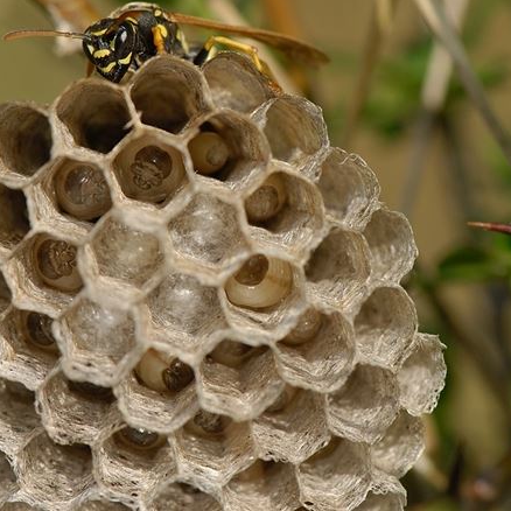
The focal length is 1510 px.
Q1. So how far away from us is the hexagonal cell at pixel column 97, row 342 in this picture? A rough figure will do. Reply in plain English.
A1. 96 mm or so.

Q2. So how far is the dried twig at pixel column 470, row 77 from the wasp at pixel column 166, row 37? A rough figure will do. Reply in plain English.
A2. Looks like 24 mm.

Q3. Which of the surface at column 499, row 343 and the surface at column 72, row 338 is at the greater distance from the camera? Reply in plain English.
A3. The surface at column 499, row 343 lies farther out.

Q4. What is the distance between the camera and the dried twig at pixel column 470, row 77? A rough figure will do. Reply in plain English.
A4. Maybe 113 mm.

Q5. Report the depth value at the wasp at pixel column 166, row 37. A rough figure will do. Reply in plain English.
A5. Maybe 106 mm.

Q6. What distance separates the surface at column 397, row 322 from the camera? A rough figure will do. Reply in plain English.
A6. The camera is 99 mm from the surface at column 397, row 322.

